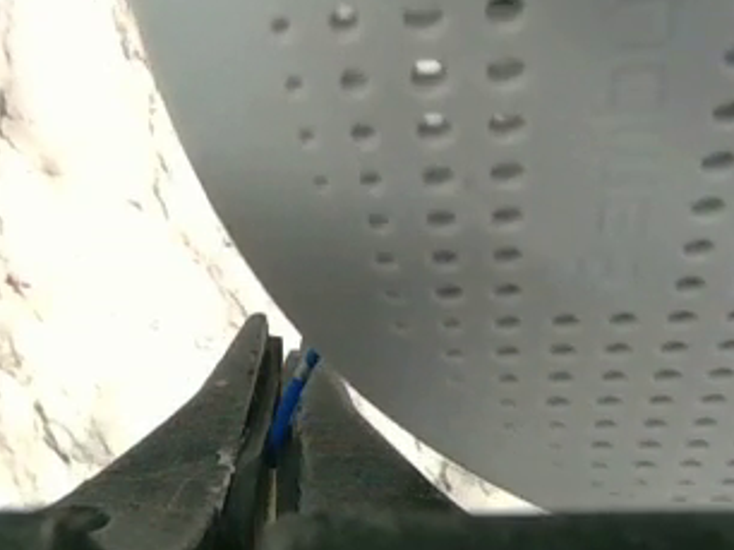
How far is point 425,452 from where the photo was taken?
0.316 metres

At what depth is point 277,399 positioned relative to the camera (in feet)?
0.416

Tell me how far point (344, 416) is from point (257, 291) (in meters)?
0.256

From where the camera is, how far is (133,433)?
14.51 inches

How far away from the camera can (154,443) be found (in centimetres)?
9.9

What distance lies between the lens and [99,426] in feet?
1.232

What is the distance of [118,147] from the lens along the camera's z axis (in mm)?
400

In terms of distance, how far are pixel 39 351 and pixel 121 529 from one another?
13.43 inches

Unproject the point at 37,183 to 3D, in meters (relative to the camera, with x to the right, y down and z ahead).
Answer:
(-0.148, -0.041, 0.415)

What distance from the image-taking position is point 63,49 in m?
0.425

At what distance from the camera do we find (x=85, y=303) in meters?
0.390

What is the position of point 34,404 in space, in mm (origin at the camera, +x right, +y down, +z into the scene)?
(-139, 54, 391)

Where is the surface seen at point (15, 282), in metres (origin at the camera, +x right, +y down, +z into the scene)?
(-0.155, 0.003, 0.408)

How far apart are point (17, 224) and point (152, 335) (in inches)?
3.69

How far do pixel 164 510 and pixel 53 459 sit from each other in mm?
324

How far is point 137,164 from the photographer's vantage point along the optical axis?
1.296 feet
